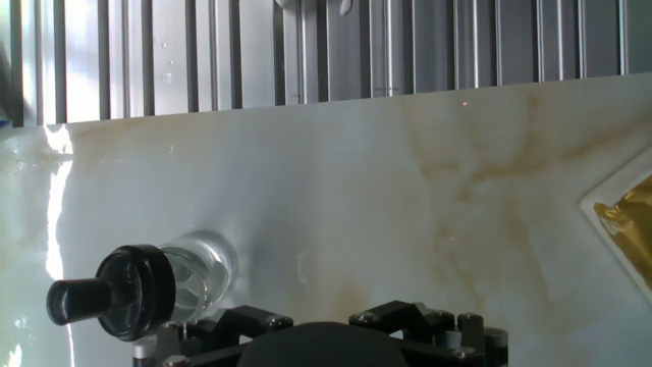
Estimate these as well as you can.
- the spot at pixel <625, 73> observed depth: 434 millimeters.
- jar (x, y): <200, 270>
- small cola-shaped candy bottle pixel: Small cola-shaped candy bottle not visible.
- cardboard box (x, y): No cardboard box in this image.
- distance from camera to the spot at pixel <611, 249>: 428 millimeters.
